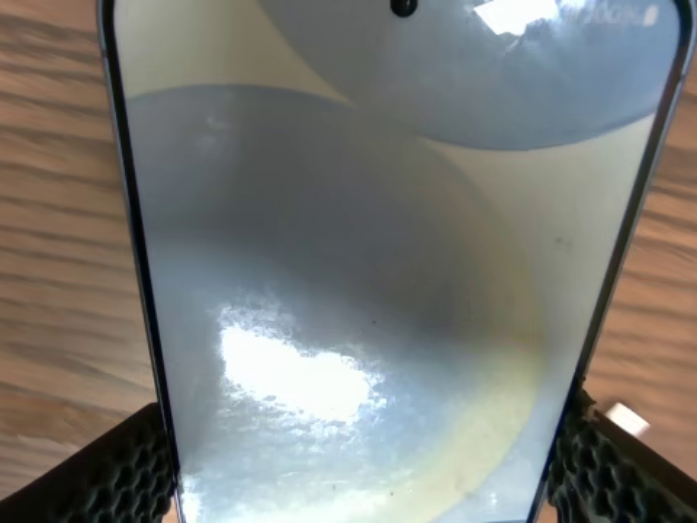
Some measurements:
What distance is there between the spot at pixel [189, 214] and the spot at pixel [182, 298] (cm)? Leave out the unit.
1.5
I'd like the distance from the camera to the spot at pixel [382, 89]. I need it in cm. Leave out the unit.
6.6
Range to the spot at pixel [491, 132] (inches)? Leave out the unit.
2.7
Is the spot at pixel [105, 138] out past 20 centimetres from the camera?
No.
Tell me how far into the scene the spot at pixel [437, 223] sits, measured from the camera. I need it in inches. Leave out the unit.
2.9
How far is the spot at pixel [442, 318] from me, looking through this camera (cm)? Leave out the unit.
8.1
